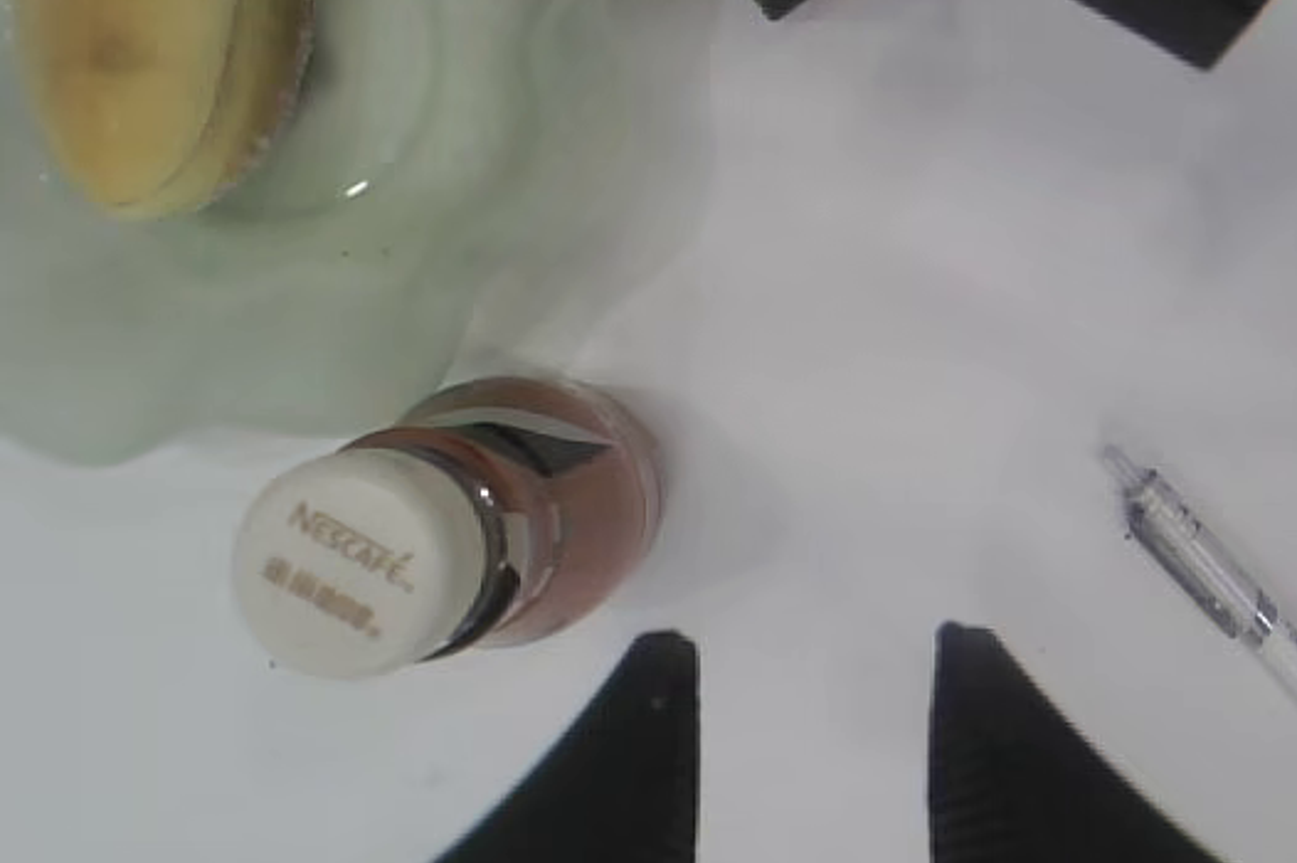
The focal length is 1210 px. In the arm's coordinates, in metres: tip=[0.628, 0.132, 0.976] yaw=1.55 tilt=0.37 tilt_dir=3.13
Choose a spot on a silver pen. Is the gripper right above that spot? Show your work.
Silver pen: at (1165, 526)
Where the gripper would land: (803, 520)
Offset right in the picture ≈ 0.096 m
Offset up in the picture ≈ 0.000 m
Picture right, in the arm's axes = (cos(yaw), sin(yaw)) = (cos(1.55), sin(1.55)) = (0.021, 1.000)
Picture up, in the arm's axes = (-sin(yaw), cos(yaw)) = (-1.000, 0.021)
Move = offset right × picture right + offset up × picture up = 0.096 × (0.021, 1.000) + 0.000 × (-1.000, 0.021) = (0.002, 0.096) m
Target = tip + move = (0.628, 0.132) + (0.002, 0.096) = (0.630, 0.228) m
Distance to move = √(0.002² + 0.096²) = 0.096 m
Lined up (within 0.02 m)? 0.096 ≥ 0.02, so no
